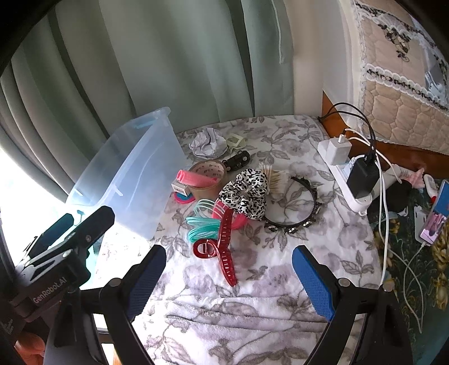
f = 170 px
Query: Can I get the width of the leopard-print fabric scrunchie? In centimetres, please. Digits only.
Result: 7.0
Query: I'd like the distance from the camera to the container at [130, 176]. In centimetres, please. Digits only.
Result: 26.8
